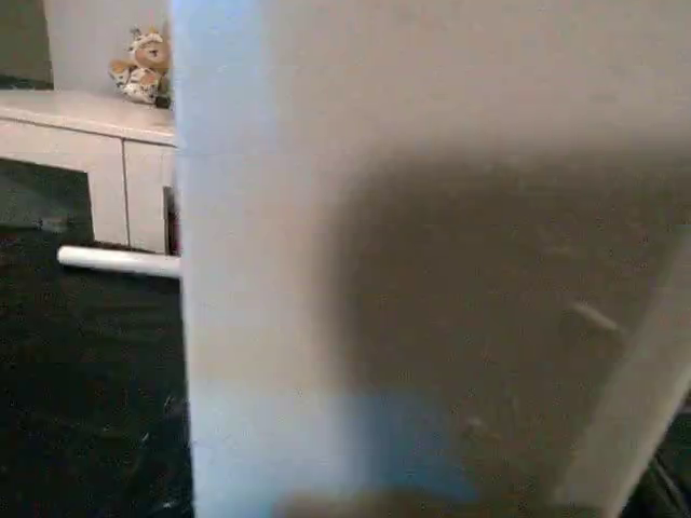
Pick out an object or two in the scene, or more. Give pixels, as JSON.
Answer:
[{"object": "white panel", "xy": [432, 270]}, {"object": "small plush toy", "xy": [138, 72]}]

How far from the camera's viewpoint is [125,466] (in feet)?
1.052

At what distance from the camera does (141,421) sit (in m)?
0.361
